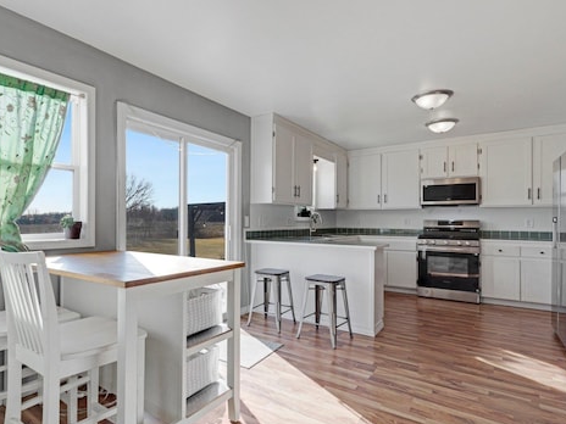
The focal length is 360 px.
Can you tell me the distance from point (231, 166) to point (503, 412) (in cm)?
314

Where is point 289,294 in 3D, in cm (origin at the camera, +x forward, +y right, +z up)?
(401, 6, -92)

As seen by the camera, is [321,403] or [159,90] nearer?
[321,403]

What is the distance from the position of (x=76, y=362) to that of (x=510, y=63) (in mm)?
3578

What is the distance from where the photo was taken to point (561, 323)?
12.0ft

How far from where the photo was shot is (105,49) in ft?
8.32

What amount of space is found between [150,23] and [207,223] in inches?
78.9

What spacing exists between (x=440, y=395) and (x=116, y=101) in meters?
3.10

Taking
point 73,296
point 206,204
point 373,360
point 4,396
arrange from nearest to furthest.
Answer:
point 4,396 < point 73,296 < point 373,360 < point 206,204

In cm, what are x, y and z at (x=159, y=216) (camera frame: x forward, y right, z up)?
(317, -114, -4)

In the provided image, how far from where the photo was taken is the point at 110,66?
2.64 metres

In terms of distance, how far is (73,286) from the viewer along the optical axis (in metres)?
2.13

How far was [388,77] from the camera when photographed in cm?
325

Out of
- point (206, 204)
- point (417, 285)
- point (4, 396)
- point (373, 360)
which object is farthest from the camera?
point (417, 285)

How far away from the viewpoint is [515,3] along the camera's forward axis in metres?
2.23

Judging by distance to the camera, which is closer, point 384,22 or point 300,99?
point 384,22

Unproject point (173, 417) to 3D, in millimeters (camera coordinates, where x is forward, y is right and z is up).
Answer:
(1678, -538, -1007)

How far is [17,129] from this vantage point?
206 centimetres

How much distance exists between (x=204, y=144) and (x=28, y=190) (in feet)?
6.10

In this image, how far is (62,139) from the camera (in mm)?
2449

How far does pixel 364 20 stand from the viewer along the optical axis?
2336 millimetres

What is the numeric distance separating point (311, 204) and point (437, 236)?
6.52 ft

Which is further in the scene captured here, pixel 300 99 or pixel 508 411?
pixel 300 99
